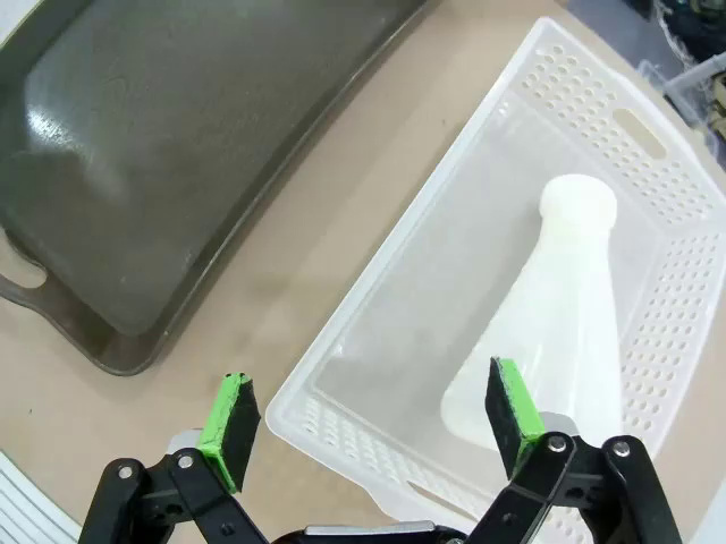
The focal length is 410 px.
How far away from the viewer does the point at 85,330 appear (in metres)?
0.21

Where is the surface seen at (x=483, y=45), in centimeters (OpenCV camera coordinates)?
(9.6, -18.9, 28.3)

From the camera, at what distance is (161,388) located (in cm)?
23.2

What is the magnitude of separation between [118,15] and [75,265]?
0.20 m

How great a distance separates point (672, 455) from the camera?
0.924ft

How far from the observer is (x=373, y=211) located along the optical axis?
259 millimetres

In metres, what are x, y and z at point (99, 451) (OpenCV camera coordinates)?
(-0.180, 0.116, 0.222)

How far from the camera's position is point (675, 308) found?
244mm

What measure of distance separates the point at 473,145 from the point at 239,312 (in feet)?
0.63

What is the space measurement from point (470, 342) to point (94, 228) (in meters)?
0.26

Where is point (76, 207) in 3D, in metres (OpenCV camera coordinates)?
(-0.194, -0.050, 0.227)

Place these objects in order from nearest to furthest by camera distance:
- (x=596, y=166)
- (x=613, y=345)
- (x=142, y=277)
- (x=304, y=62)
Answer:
(x=613, y=345) → (x=142, y=277) → (x=304, y=62) → (x=596, y=166)

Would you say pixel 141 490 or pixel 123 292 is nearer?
pixel 141 490

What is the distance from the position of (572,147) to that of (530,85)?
0.198 ft

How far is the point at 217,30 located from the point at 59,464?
33.6cm

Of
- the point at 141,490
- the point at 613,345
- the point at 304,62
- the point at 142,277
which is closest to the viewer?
the point at 141,490

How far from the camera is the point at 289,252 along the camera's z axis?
0.818 feet

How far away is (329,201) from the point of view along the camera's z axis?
0.26m

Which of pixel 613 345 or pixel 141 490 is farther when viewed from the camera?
pixel 613 345

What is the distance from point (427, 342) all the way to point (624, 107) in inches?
8.49

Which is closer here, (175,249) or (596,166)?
(175,249)

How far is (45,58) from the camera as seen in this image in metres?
0.23

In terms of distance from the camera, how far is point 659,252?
0.29 m
